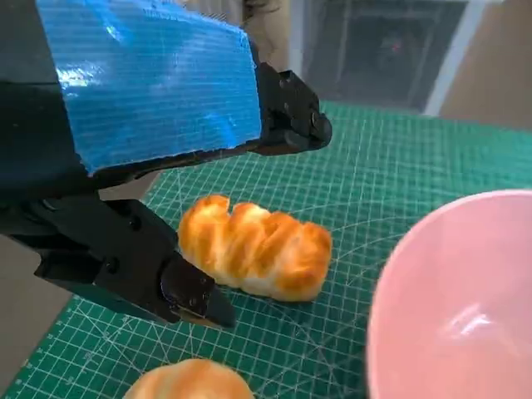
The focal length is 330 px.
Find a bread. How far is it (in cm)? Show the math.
Location: (258, 251)
Endpoints: (179, 228), (327, 270)
Apparent size = sqrt((327 - 179)^2 + (270 - 228)^2) = 154 px
True size ≈ 10.8 cm
Depth = focal length * true size / apparent size = 330 * 10.8 / 154 = 23.1 cm
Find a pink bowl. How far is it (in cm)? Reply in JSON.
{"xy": [450, 332], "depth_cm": 18.9}
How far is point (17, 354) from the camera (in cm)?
21.7
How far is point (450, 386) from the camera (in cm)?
17.5
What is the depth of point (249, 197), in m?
0.30
